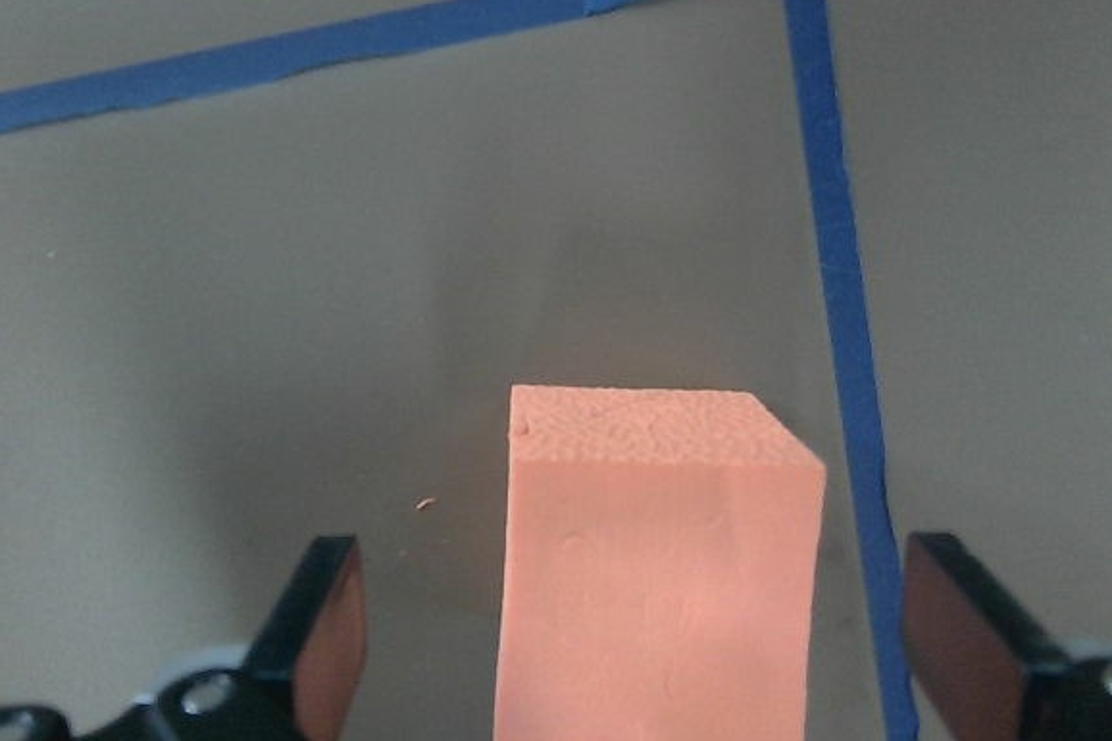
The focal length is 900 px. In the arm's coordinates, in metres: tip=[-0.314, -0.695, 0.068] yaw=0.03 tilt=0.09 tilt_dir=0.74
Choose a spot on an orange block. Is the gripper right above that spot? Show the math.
Orange block: pixel (658, 572)
Spot straight below the gripper: (627, 546)
Gap right in the image ≈ 0.006 m
Gap up in the image ≈ -0.005 m
Image right, in the arm's axes = (cos(yaw), sin(yaw)) = (cos(0.03), sin(0.03)) = (1.000, 0.030)
Image up, in the arm's axes = (-sin(yaw), cos(yaw)) = (-0.030, 1.000)
Move = gap right × image right + gap up × image up = 0.006 × (1.000, 0.030) + (-0.005) × (-0.030, 1.000) = (0.006, -0.005) m
New position = tip + move = (-0.314, -0.695) + (0.006, -0.005) = (-0.308, -0.700) m
Length of the move = √(0.006² + (-0.005)²) = 0.008 m
Lined up (within 0.02 m)? 0.008 < 0.02, so yes
